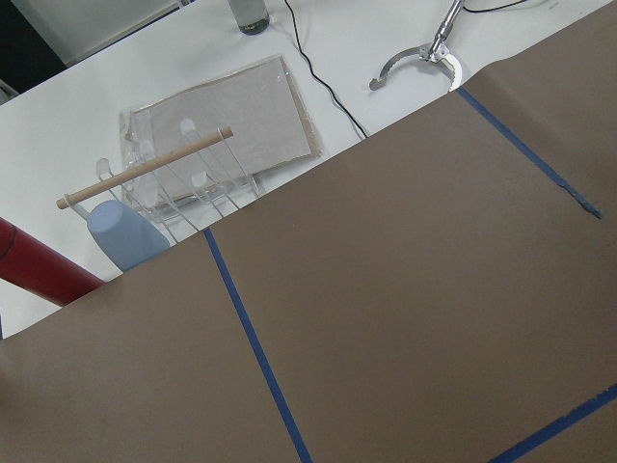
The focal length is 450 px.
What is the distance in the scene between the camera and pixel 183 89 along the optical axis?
36.25 inches

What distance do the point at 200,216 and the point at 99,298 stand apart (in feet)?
0.71

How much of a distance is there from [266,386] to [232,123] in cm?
51.1

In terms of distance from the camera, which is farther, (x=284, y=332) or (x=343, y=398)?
(x=284, y=332)

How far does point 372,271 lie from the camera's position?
0.53 m

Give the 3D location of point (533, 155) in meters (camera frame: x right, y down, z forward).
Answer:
(0.276, -0.096, 0.551)

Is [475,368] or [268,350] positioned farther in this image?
[268,350]

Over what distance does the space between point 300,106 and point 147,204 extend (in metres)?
0.32

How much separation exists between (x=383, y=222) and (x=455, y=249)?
0.09 m

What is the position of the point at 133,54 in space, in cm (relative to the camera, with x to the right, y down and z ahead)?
(-39.8, -40.7, 101.5)

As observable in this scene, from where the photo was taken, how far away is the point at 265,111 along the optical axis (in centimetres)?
82.7

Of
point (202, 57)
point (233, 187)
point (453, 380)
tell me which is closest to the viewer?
point (453, 380)

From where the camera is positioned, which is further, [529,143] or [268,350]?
[529,143]

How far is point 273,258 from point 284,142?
285 millimetres

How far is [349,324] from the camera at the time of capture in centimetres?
50.3

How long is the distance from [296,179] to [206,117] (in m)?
0.33

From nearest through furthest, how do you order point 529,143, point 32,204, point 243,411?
1. point 243,411
2. point 529,143
3. point 32,204

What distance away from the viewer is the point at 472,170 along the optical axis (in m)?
0.56

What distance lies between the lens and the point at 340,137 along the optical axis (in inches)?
30.31

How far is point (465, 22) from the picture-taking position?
2.748 ft

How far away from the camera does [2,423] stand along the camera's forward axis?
0.54 m

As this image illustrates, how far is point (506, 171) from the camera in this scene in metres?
0.55

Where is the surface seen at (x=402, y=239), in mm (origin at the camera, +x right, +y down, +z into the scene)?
(112, 7, 539)
